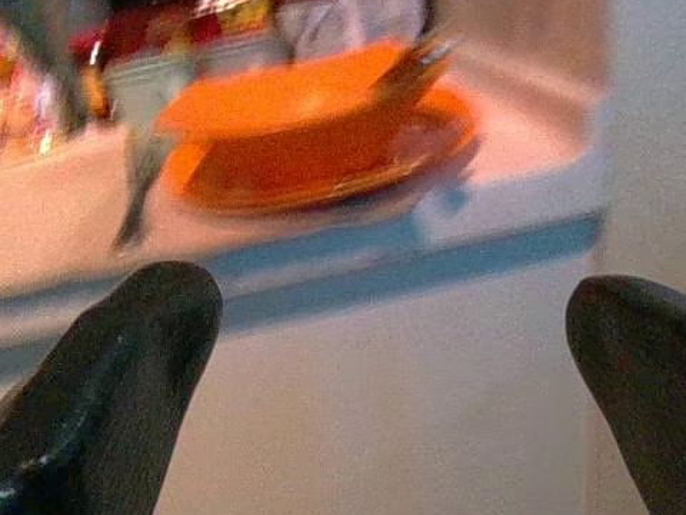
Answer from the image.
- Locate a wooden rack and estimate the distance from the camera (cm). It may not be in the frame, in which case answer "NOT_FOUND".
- NOT_FOUND
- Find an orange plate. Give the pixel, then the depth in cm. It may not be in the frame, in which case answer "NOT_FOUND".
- 386,156, 30.8 cm
